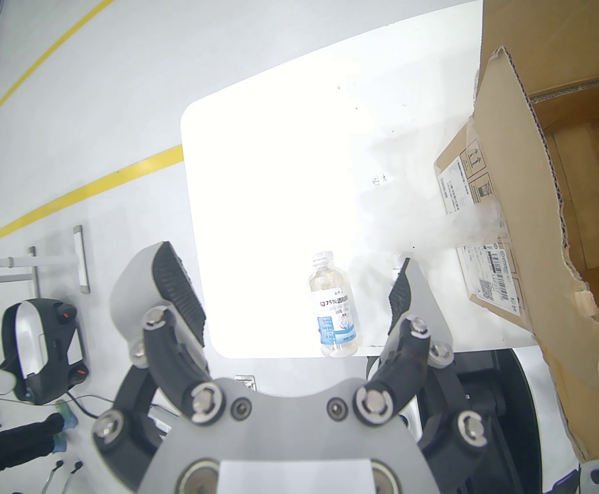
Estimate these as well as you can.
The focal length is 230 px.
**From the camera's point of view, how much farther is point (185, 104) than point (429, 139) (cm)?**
Approximately 87 centimeters.

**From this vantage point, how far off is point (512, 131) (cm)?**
Estimated at 15 centimeters.

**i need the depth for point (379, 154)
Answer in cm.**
Depth: 40 centimeters.

